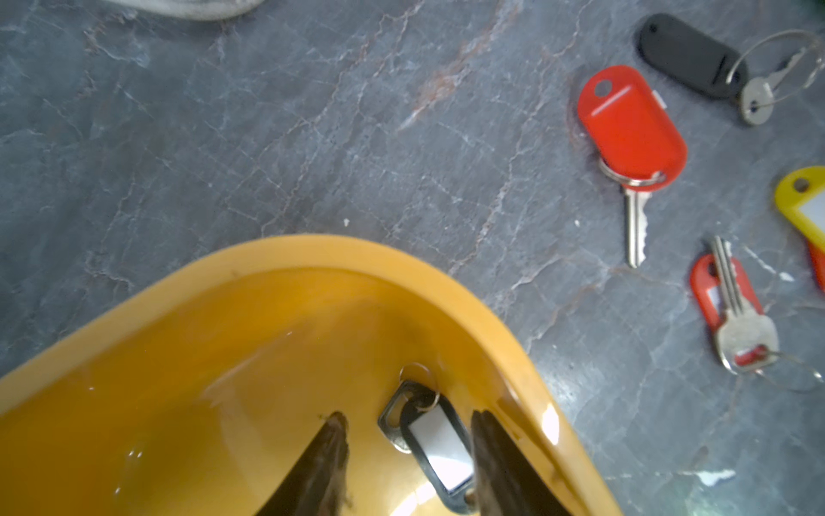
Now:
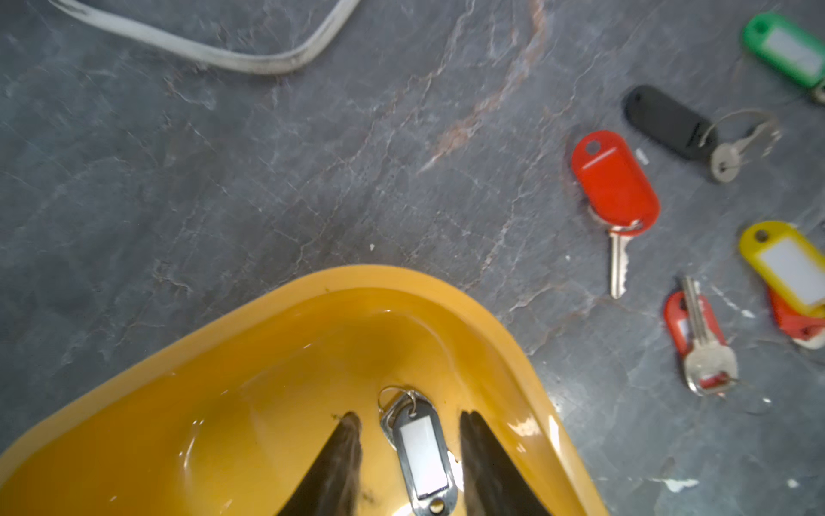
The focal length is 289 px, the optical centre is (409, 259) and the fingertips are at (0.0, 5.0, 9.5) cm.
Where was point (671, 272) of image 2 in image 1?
[697, 234]
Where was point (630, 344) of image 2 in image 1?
[653, 319]
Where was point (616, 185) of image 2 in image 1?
[633, 132]
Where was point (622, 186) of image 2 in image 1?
[640, 132]
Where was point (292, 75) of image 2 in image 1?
[241, 21]
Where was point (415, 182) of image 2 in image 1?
[394, 143]
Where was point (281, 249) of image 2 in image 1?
[238, 231]
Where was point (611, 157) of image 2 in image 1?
[625, 98]
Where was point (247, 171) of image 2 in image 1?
[192, 139]
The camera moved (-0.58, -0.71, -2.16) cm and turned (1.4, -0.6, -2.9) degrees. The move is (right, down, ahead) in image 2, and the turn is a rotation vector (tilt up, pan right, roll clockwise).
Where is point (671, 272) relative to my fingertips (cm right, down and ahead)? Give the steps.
In image 1: (697, 234)
Lens distortion: small
Without the rotation = (697, 234) rotated by (-1.4, 0.6, 2.9) degrees = (703, 256)
Parallax in x = 703 - 671 = 32 px
Pixels from centre = 703 - 409 = 294 px
Depth = (focal length * move right - pixels from centre * move ahead) / parallax = (289 * (-0.58) - 294 * (-2.16)) / 32 = (-167.62 - (-635.04)) / 32 = 467.42 / 32 = 14.6 cm
Right of the camera = (x - centre x) * depth / focal length = (671 - 409) * 14.6 / 289 = 13.2 cm
Down from the camera = (y - centre y) * depth / focal length = (272 - 259) * 14.6 / 289 = 0.7 cm
From the fingertips = (right, down, depth) - fingertips = (13.2, 0.7, 14.6) - (0.0, 5.0, 9.5) = (13.2, -4.3, 5.1) cm
Would closing now pinch that exact spot? no
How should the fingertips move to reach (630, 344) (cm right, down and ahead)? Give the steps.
In image 1: (653, 319)
Lens distortion: small
Without the rotation = (653, 319) rotated by (-1.4, 0.6, 2.9) degrees = (656, 340)
Parallax in x = 656 - 630 = 26 px
Pixels from centre = 656 - 409 = 247 px
Depth = (focal length * move right - pixels from centre * move ahead) / parallax = (289 * (-0.58) - 247 * (-2.16)) / 26 = (-167.62 - (-533.52)) / 26 = 365.9 / 26 = 14.1 cm
Right of the camera ≈ 10.8 cm
Down from the camera ≈ 3.9 cm
From the fingertips = (right, down, depth) - fingertips = (10.8, 3.9, 14.1) - (0.0, 5.0, 9.5) = (10.8, -1.1, 4.6) cm
Would closing now pinch that exact spot? no
